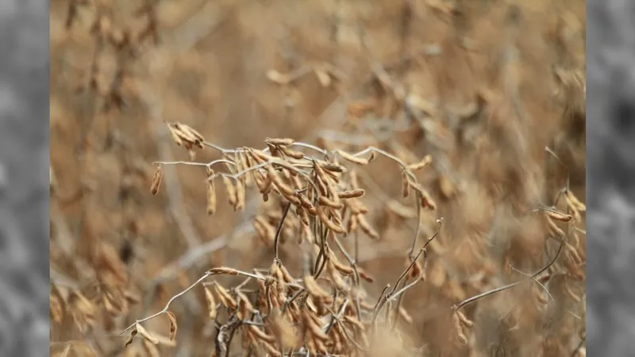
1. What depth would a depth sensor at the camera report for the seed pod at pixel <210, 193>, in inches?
It's about 35.9 inches away.
